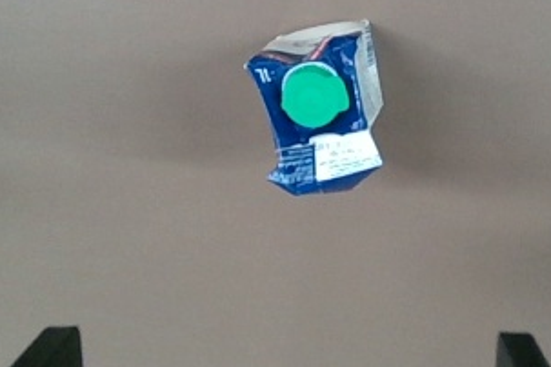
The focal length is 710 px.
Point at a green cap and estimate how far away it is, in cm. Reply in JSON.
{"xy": [315, 95], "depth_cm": 36.8}
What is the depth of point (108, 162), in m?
0.585
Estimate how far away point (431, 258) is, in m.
0.581
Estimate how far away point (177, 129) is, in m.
0.578
